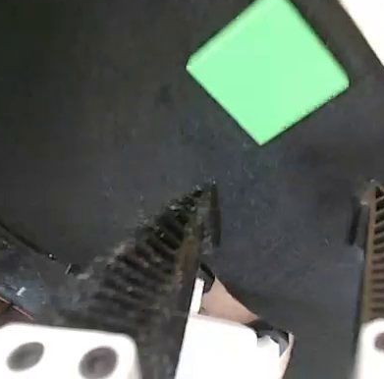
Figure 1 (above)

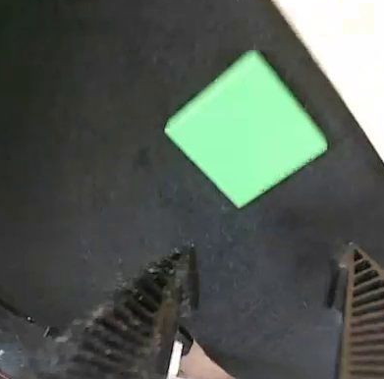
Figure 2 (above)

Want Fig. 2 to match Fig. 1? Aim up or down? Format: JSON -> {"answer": "down"}
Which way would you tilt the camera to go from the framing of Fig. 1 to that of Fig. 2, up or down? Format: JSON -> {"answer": "up"}
